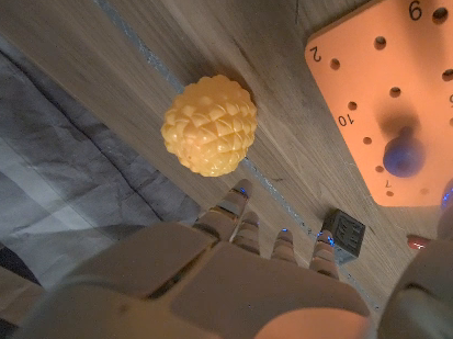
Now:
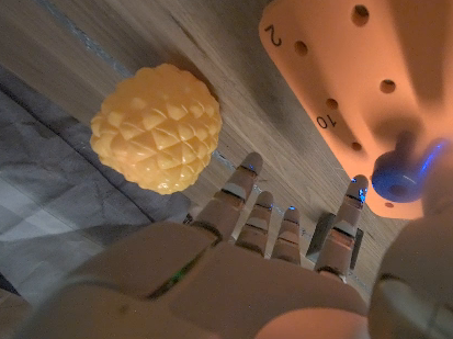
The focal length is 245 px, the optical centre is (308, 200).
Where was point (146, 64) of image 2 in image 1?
[202, 75]
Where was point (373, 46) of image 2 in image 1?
[387, 64]
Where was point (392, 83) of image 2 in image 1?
[398, 90]
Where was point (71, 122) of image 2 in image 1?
[101, 128]
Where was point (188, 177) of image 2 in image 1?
[234, 162]
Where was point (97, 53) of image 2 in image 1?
[155, 66]
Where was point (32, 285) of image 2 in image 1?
[51, 277]
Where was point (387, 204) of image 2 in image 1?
[388, 193]
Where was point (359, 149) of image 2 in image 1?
[369, 143]
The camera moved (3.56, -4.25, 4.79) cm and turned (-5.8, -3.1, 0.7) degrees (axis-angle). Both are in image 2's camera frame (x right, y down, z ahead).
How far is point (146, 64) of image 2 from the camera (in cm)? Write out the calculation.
In image 1: (202, 75)
Lens distortion: small, but non-square pixels can throw off triangulation
Depth by eye ≈ 22.2 cm
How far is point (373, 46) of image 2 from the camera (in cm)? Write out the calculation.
In image 1: (387, 64)
Lens distortion: small, but non-square pixels can throw off triangulation
Depth by eye ≈ 12.5 cm
